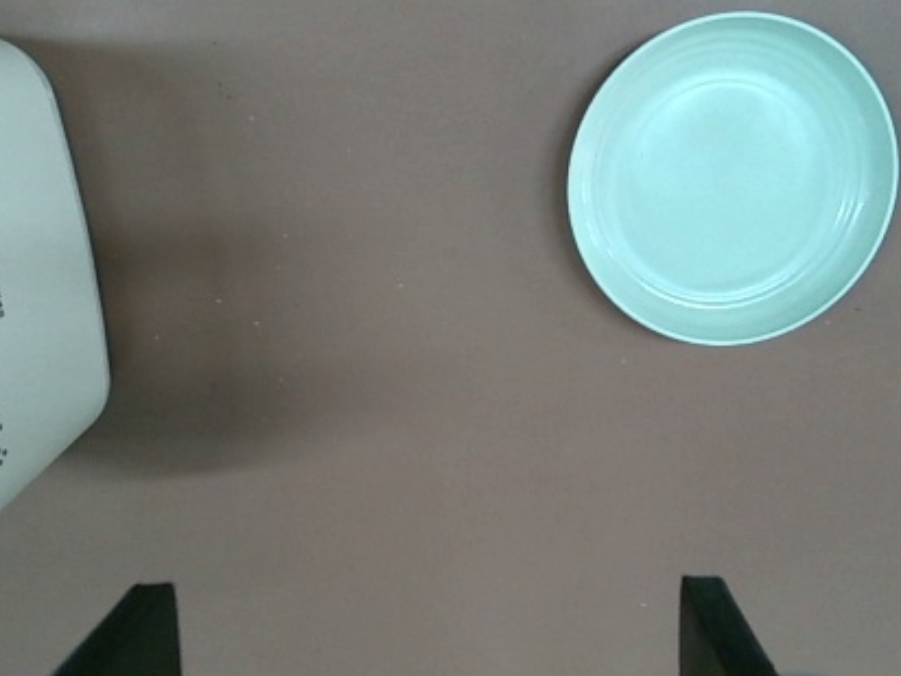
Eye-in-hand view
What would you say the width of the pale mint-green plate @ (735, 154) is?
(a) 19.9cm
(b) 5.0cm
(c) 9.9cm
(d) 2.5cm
a
